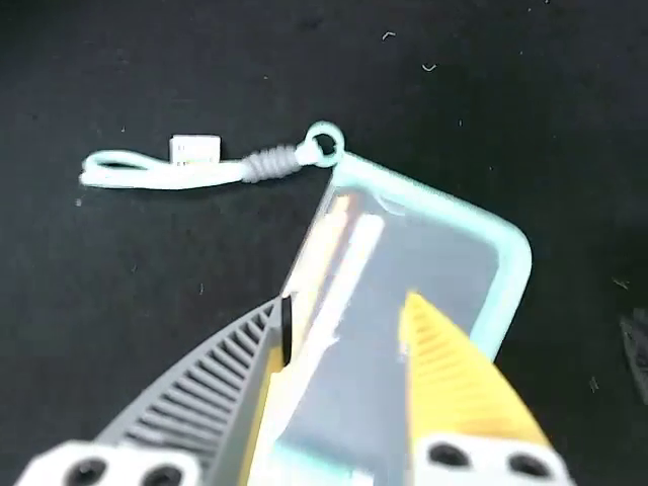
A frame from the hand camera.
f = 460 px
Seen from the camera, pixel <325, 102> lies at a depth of 28.1 cm.
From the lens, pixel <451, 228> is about 27.5 cm away.
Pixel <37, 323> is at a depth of 28.1 cm.
